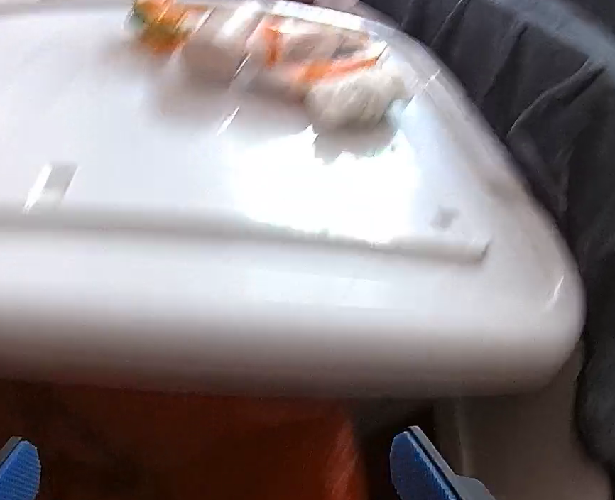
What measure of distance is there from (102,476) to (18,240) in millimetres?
199

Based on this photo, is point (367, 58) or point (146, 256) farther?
point (367, 58)

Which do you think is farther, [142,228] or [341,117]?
[341,117]

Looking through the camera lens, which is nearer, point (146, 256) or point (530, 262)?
point (146, 256)

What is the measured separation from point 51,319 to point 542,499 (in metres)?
0.373

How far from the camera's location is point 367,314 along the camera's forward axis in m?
0.186

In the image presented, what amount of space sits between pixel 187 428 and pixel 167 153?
0.153m

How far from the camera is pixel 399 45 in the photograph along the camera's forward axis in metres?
0.479

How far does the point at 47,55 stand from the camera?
300mm

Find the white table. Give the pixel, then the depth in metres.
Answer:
(140, 314), 0.157 metres

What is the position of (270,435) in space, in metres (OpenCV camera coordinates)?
(-0.017, 0.095, 0.211)

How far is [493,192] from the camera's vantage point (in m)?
0.305

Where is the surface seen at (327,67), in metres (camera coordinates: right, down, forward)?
(0.021, -0.141, 0.318)

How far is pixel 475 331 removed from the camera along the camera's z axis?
199mm

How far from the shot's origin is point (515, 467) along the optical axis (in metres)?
0.323

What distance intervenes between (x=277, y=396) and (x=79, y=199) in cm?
13.6

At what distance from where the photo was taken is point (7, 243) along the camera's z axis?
0.540 ft

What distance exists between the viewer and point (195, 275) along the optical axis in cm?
17.7
